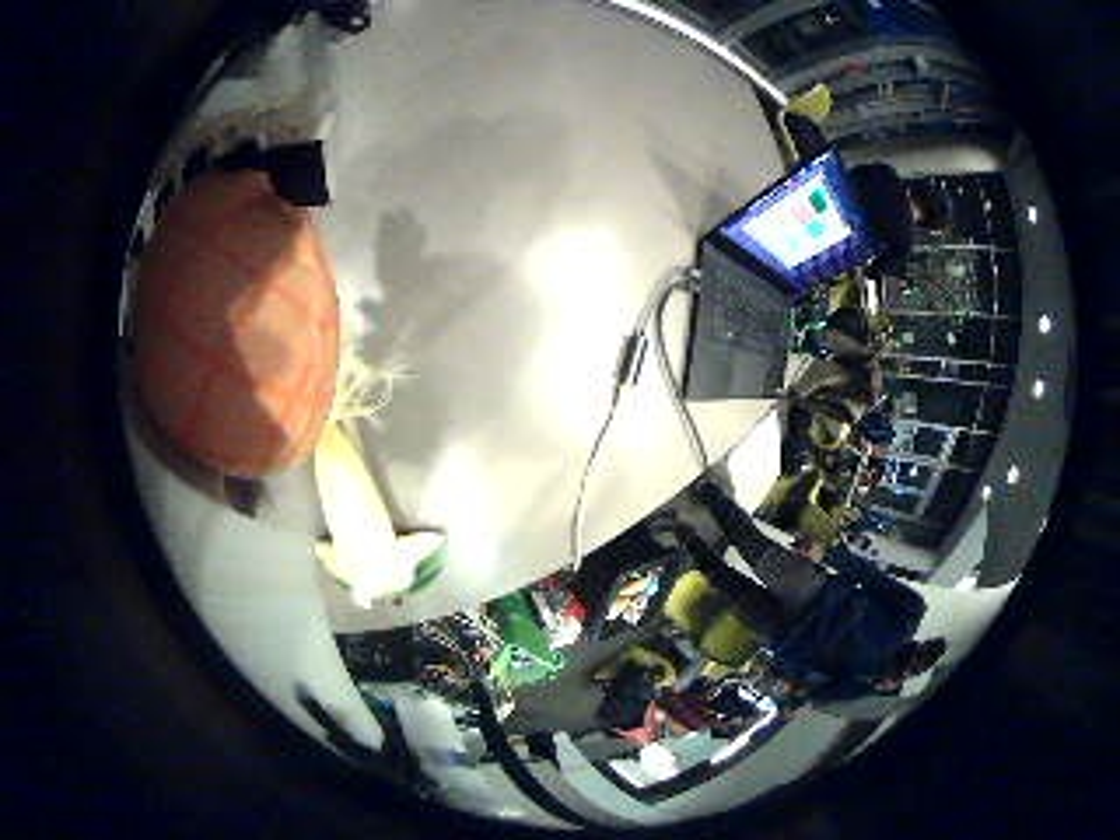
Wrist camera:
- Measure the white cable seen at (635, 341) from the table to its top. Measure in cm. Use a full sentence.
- The white cable seen at (635, 341) stands 1.6 cm high.
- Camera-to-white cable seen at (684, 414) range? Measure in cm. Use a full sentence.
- The white cable seen at (684, 414) appears at a camera distance of 38.5 cm.
